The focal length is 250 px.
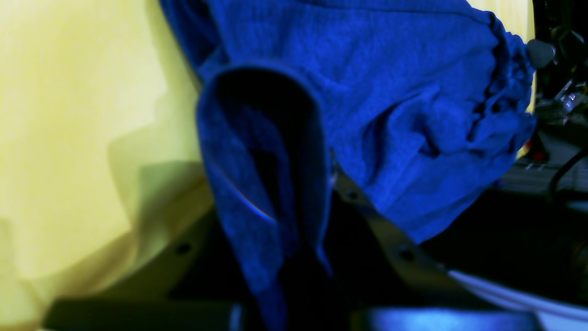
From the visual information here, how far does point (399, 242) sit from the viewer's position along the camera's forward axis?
0.068m

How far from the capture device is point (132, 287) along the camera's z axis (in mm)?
52

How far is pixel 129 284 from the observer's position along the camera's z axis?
0.174ft

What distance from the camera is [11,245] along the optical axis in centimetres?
7.2

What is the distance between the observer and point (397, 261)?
0.202 ft

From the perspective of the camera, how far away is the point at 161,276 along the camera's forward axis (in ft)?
0.182

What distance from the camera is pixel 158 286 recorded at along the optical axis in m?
0.053
